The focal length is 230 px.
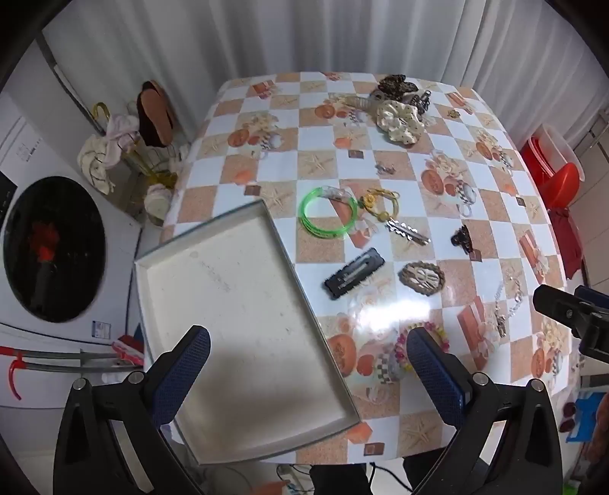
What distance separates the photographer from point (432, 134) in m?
0.37

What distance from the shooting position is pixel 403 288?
279 millimetres

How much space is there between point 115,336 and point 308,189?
3.268 ft

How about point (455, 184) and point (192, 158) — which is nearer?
point (455, 184)

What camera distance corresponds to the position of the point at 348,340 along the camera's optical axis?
0.860 feet

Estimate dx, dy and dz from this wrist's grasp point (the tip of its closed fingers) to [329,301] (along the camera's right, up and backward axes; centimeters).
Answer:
(2.7, -1.5, -14.9)

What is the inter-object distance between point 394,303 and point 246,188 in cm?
26.7

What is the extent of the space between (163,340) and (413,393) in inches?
13.02

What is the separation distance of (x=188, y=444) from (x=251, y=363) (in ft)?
0.47

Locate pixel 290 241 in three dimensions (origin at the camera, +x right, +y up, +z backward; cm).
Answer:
(-2.2, 2.5, -30.8)

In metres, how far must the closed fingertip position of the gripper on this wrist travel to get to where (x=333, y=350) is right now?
0.15

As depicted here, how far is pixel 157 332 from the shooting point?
0.861ft

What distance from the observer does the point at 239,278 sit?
0.943 ft

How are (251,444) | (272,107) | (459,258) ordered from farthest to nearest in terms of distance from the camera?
(272,107) → (459,258) → (251,444)

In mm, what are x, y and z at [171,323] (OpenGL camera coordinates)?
(-183, -85, -270)

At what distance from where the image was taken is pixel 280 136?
0.38m

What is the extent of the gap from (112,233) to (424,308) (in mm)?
1093

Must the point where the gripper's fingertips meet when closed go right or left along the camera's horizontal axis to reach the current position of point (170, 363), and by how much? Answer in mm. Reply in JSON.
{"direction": "left", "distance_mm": 50}

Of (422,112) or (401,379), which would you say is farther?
(422,112)

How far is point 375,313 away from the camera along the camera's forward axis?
10.67 inches

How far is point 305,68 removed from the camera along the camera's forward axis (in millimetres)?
616

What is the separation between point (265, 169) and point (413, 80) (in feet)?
1.65

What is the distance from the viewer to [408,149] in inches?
13.97

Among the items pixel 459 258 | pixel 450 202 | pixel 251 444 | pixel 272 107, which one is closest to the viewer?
pixel 251 444

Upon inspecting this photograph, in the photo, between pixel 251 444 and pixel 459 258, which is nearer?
pixel 251 444

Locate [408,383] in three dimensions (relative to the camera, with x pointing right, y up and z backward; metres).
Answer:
(0.123, -0.150, -0.238)

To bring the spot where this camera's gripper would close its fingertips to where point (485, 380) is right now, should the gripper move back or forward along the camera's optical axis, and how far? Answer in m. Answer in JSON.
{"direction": "back", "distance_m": 0.073}
